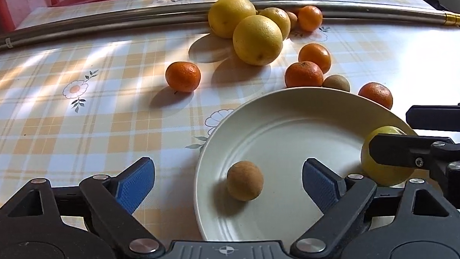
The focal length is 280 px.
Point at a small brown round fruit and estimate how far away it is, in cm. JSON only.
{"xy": [245, 181], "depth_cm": 17.8}
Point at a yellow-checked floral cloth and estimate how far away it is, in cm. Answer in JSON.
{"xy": [43, 112], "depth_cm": 25.2}
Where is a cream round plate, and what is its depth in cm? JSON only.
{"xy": [282, 127], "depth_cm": 23.4}
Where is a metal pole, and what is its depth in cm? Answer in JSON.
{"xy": [100, 26], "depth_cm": 36.1}
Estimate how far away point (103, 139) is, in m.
0.231
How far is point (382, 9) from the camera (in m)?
0.406
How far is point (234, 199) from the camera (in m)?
0.186
